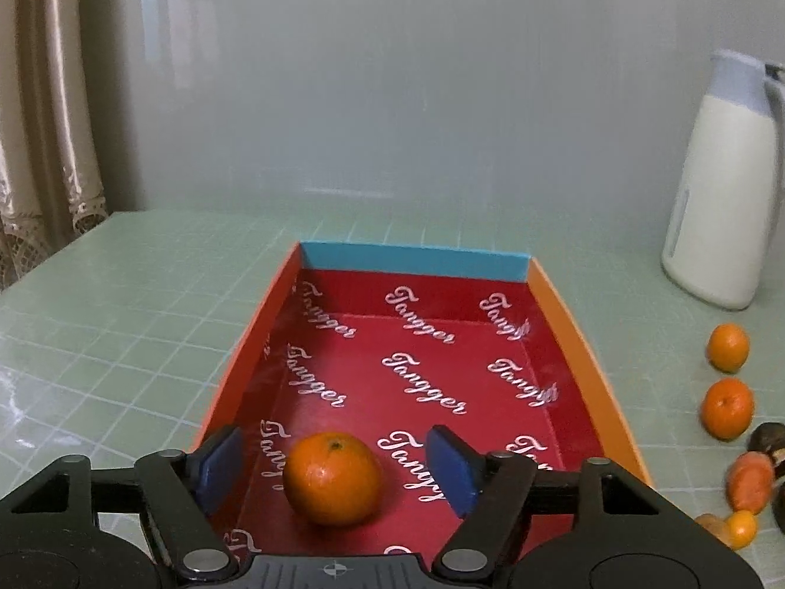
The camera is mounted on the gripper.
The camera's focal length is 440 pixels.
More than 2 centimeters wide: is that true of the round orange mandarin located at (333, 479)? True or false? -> true
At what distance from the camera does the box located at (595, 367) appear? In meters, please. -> Around 0.180 meters.
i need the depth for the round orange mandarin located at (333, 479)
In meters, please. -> Close to 0.164 meters.
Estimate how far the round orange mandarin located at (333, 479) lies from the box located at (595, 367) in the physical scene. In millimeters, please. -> Looks like 130 millimeters.
